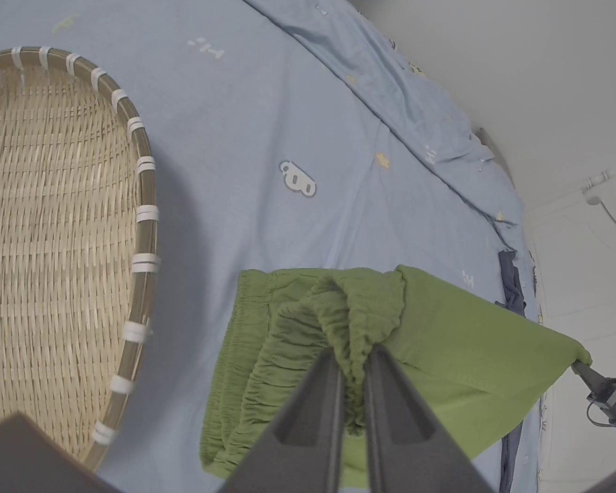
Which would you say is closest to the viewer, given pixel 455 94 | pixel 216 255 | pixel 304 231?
pixel 216 255

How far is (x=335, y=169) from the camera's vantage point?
0.315m

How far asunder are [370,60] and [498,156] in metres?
1.304

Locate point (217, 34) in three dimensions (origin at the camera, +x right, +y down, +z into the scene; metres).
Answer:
(-0.147, -0.300, 0.269)

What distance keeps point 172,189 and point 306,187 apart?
0.474ft

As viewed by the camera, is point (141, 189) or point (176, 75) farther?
point (176, 75)

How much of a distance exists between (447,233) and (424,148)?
196mm

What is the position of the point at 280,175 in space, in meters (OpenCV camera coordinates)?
(-0.032, -0.079, 0.265)

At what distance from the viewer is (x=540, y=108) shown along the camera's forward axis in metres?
0.874

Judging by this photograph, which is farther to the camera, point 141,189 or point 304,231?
point 304,231

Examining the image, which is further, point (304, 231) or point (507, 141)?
point (507, 141)

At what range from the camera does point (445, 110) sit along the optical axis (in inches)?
21.45

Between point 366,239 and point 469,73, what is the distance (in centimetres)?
141.9

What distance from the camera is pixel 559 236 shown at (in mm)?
761

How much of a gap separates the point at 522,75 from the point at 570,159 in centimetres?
56.8

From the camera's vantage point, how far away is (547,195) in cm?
88.7

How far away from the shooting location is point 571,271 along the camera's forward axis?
658mm

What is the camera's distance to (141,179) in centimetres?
12.1

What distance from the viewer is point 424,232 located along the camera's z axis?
15.45 inches

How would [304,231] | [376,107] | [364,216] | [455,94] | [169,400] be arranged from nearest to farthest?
[169,400] → [304,231] → [364,216] → [376,107] → [455,94]

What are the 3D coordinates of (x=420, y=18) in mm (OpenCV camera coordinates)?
(538, -1196, 843)

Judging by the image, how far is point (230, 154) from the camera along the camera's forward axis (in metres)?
0.239

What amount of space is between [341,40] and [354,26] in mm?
84
